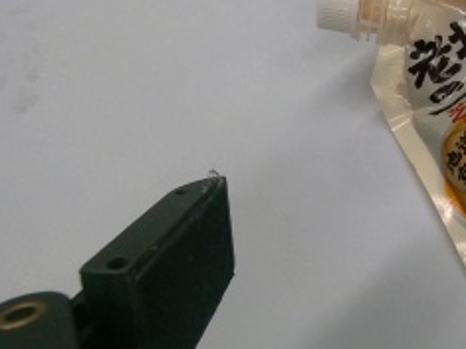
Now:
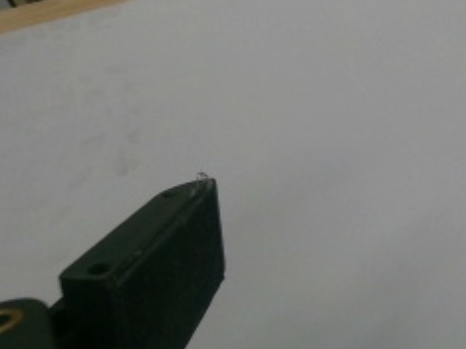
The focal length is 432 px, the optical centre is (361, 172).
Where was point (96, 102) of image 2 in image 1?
out of view
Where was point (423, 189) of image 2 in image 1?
[309, 83]
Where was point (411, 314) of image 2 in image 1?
[282, 205]
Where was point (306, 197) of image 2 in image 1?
[192, 108]
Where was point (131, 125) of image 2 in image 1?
[32, 64]
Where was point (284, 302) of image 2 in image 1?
hidden
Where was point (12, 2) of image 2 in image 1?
out of view
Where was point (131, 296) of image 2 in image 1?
on the gripper
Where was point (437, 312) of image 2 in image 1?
[308, 201]
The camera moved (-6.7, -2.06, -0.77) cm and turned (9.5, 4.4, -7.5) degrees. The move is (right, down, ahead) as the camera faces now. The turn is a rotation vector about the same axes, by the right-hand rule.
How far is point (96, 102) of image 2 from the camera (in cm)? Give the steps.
In image 1: out of view, so can't triangulate
Depth by eye ~ 25.6 cm
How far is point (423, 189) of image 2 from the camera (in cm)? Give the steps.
In image 1: (309, 83)
Lens distortion: small
Corrected for the turn = (309, 83) rotated by (-9.5, -4.4, 7.5) degrees = (284, 147)
Disparity in x = 284 - 423 = -139 px
Pixels from centre = 284 - 361 = -77 px
Depth = (focal length * move right - pixels from centre * move ahead) / disparity = (432 * (-6.7) - (-77) * (-0.77)) / (-139) = (-2894.4 - 59.29) / (-139) = -2953.69 / (-139) = 21.2 cm
